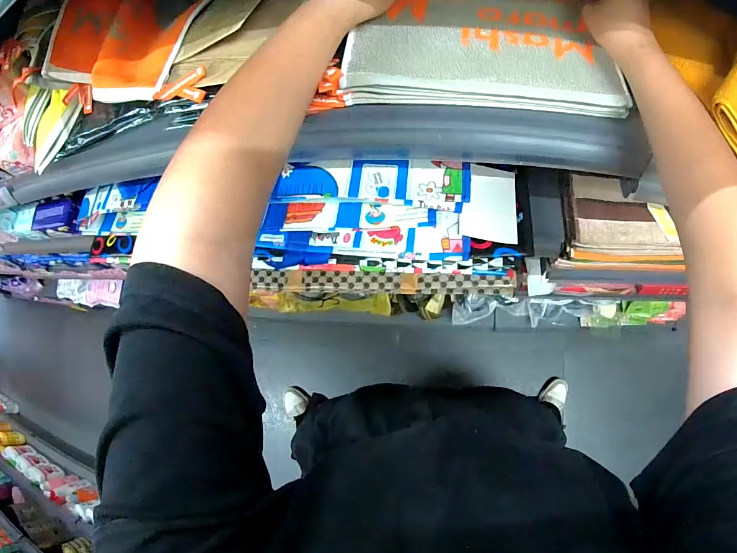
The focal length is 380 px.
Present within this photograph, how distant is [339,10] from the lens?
24.2 cm

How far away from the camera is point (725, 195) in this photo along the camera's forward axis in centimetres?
16.6

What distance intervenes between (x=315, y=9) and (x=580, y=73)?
0.772 feet

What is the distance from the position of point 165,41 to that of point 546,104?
383mm

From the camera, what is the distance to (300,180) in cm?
44.1

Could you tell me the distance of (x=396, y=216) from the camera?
524 millimetres

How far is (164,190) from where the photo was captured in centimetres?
19.6

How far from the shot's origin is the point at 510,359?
1.23 m

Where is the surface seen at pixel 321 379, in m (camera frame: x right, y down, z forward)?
(-0.185, 0.384, 1.395)

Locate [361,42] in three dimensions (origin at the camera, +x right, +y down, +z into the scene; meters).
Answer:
(-0.015, -0.211, 0.299)

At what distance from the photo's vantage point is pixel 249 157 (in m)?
0.21

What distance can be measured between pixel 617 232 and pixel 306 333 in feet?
3.46

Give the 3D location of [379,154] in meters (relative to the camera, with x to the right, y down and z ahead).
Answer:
(0.010, -0.141, 0.426)

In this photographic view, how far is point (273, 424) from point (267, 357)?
0.921 ft

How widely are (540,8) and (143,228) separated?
405 millimetres

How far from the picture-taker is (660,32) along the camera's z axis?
0.26m

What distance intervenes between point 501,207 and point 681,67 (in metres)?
0.31

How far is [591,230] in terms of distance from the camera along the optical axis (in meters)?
0.53
